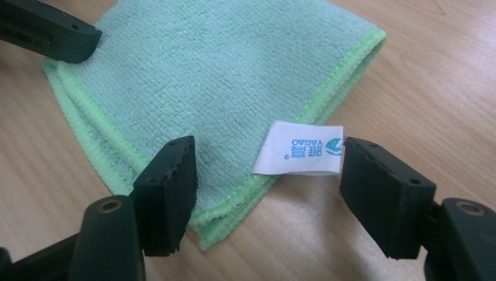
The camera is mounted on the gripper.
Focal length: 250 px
Can you estimate how wide the small white care label actually is?
Answer:
~1.8 cm
What's the distance from my viewpoint to the towel?
Answer:
~12.1 cm
Could you estimate how far the small white care label is from the camera?
Answer:
~9.1 cm
